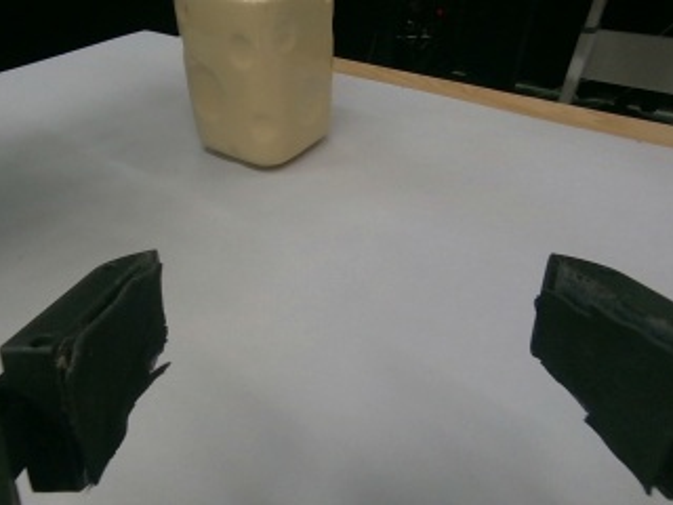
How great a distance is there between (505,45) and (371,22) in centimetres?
48.4

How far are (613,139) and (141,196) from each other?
13.80 inches

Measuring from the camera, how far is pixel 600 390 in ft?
0.26

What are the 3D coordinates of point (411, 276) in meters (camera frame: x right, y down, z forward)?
(0.038, 0.013, 0.240)

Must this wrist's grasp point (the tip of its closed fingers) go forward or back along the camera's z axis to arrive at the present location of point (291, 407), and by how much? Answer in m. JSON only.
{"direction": "forward", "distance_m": 0.068}

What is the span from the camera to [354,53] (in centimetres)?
155.2

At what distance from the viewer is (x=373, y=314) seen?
0.22 m

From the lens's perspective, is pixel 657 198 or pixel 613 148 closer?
pixel 657 198

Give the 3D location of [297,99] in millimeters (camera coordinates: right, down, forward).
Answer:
(-26, -100, 300)

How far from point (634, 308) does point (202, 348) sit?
0.17m

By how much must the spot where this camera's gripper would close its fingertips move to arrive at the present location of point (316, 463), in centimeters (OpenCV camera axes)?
(-0.8, 7.0, 5.1)

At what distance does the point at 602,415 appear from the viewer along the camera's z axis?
0.08 metres

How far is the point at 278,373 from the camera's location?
0.19 m

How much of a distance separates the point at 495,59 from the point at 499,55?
0.03 m

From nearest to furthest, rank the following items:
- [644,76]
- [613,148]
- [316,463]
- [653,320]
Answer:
[653,320]
[316,463]
[613,148]
[644,76]

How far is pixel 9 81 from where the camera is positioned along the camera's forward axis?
1.516ft

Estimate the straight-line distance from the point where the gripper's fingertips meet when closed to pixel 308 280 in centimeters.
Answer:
12.4

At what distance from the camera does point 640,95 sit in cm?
172.9

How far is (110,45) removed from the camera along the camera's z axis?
21.94 inches

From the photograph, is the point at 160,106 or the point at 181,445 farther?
the point at 160,106

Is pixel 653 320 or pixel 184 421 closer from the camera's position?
pixel 653 320

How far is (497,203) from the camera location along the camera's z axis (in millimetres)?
294

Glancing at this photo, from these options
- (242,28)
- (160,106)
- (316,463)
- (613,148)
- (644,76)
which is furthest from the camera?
(644,76)

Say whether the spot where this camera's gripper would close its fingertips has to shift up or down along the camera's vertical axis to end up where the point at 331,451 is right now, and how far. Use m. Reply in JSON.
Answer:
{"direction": "down", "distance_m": 0.067}

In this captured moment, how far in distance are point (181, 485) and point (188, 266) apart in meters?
0.12

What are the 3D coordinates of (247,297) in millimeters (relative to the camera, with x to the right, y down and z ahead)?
(-45, 23, 226)

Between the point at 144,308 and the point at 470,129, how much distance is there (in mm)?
345
